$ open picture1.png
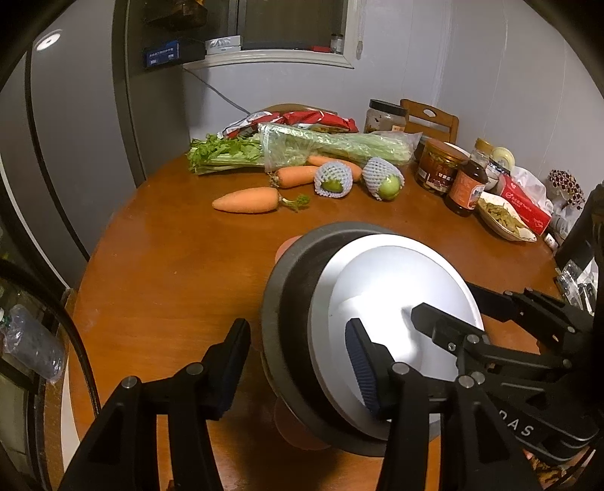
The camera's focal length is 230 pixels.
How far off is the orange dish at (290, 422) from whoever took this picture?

115 millimetres

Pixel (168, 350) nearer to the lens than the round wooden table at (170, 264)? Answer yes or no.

yes

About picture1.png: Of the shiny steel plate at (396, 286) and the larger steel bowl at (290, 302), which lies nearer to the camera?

the larger steel bowl

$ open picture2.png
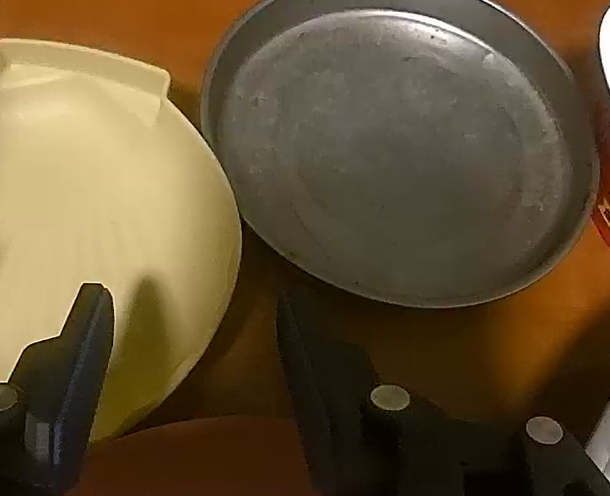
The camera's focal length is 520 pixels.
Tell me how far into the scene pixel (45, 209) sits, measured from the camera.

153 millimetres

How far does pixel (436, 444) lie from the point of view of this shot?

72 millimetres

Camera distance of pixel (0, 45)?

154 millimetres

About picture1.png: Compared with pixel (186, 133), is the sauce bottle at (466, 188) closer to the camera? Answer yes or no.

yes

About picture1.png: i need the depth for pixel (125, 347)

159 millimetres

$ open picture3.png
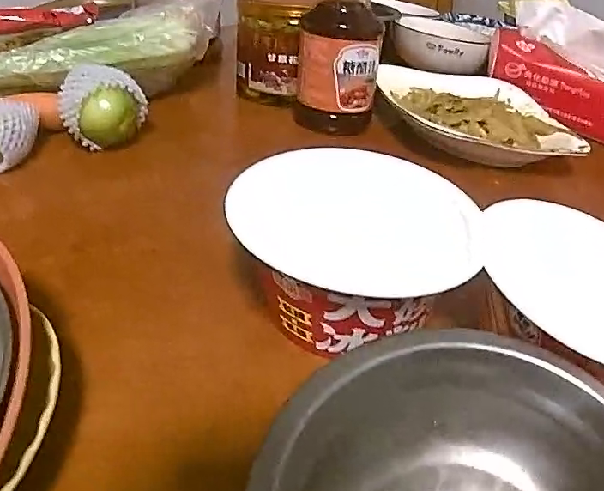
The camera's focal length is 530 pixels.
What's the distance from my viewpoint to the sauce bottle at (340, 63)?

368 millimetres

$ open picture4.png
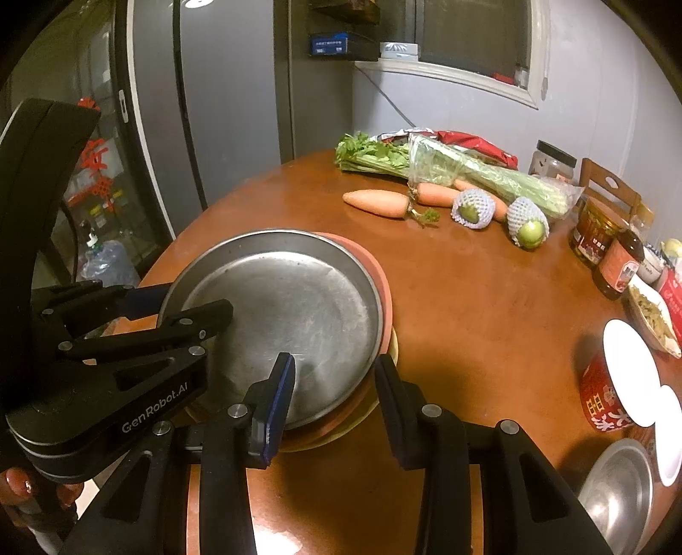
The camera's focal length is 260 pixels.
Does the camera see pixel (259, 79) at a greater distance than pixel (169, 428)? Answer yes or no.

yes

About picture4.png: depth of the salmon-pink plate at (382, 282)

166 millimetres

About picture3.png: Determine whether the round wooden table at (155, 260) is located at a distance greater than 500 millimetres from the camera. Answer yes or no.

no

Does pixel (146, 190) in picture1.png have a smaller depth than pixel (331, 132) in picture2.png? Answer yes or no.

no

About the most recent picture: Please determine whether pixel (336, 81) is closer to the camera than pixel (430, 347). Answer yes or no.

no

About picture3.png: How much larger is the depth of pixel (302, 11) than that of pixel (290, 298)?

199 millimetres

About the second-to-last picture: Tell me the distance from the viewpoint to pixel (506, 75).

492 millimetres

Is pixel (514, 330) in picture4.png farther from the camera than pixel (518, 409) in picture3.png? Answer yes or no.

yes

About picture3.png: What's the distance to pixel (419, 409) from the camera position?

169 millimetres

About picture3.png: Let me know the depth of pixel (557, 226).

239 millimetres

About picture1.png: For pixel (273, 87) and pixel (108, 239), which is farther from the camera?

pixel (273, 87)

